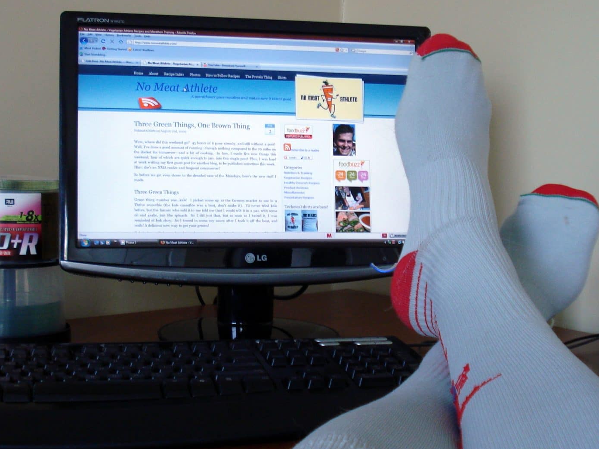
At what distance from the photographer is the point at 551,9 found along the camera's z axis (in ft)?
3.27

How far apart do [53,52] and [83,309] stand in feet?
1.35

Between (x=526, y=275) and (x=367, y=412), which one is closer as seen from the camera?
(x=367, y=412)

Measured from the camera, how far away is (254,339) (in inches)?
28.5

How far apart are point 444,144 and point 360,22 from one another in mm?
622

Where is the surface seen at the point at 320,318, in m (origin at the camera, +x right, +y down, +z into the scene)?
(0.03, 0.15, 1.03)

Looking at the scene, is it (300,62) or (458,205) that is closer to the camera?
(458,205)

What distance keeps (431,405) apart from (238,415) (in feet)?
0.50

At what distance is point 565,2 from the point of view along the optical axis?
980 mm

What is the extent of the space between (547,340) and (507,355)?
0.03m

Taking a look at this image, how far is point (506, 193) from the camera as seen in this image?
107 centimetres

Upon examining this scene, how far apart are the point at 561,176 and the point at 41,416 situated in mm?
809

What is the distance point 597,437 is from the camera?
39 centimetres

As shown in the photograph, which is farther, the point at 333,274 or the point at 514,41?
the point at 514,41

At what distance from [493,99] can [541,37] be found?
118 millimetres

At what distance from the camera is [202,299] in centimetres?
115

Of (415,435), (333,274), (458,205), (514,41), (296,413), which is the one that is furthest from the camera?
(514,41)

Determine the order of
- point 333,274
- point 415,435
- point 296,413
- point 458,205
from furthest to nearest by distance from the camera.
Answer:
point 333,274, point 458,205, point 296,413, point 415,435

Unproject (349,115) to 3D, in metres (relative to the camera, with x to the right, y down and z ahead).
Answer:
(0.07, -0.15, 0.89)

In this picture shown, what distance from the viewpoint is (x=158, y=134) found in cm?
83

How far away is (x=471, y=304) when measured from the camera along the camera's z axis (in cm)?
57

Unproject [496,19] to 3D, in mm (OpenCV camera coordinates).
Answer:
(313, -326, 1075)

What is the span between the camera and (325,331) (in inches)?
35.8
